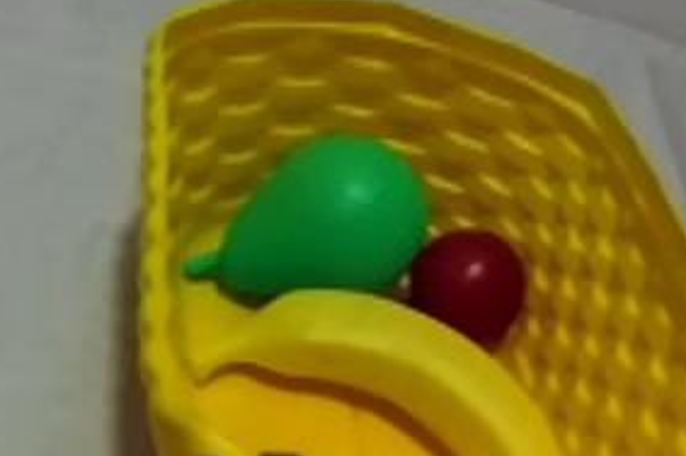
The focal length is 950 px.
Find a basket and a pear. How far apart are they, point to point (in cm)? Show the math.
Basket: pixel (282, 66), depth ~ 34.0 cm
Pear: pixel (328, 231), depth ~ 33.3 cm
Difference across the image ~ 6.3 cm
Depth difference = 34.0 - 33.3 = 0.7 cm
Distance = sqrt(difference across the image**2 + depth difference**2) = sqrt(6.3**2 + 0.7**2) = 6.3 cm
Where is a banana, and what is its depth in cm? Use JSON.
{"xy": [350, 340], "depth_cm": 32.3}
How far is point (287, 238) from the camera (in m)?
0.339
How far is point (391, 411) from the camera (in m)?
0.330
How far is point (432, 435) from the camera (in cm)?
32.5
